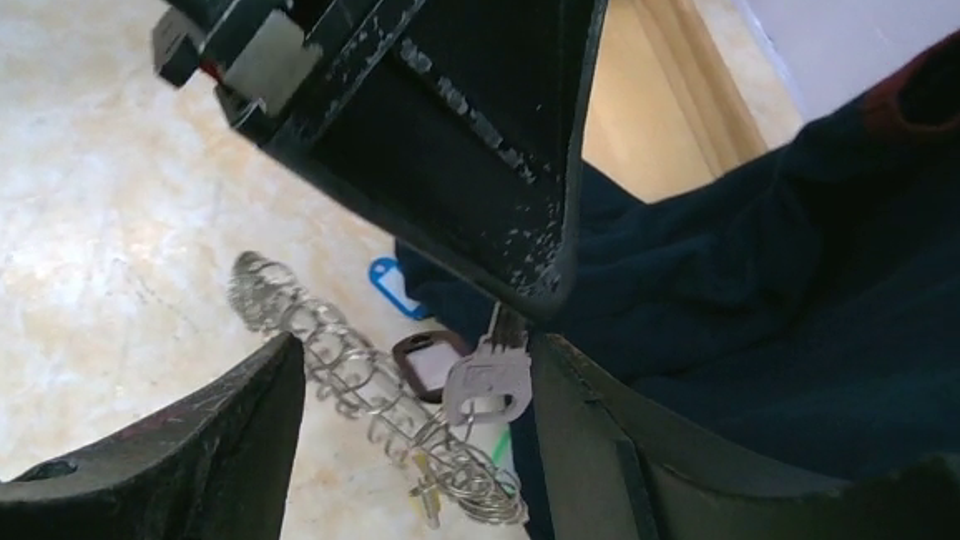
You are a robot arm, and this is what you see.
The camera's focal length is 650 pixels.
Query: Towing the blue tag @ (384,274) and the silver key @ (495,371) away from the lens together, is the silver key @ (495,371) the trailing one?
Options: no | yes
Result: yes
Query: In top-left-origin pixel coordinates, is the y of the silver key @ (495,371) minus the y of the blue tag @ (384,274) negative or positive?
Options: negative | positive
Result: positive
Query: Scanning this photo from top to bottom, which do you reach first, the blue tag @ (384,274) or the silver key @ (495,371)?
Options: the silver key | the blue tag
Result: the blue tag
